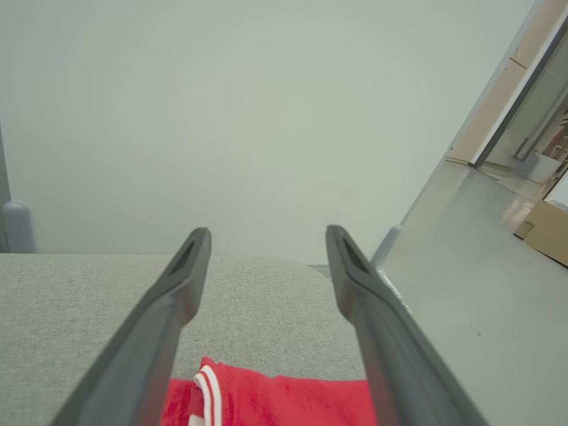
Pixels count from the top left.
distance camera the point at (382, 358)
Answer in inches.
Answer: Roughly 2.6 in
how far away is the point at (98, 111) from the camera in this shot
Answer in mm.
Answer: Roughly 439 mm
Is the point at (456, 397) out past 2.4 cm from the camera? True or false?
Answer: True
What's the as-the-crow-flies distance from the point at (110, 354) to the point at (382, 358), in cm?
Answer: Roughly 5.9 cm
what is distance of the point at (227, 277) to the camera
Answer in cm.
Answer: Roughly 32.6 cm
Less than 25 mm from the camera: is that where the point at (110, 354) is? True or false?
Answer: False
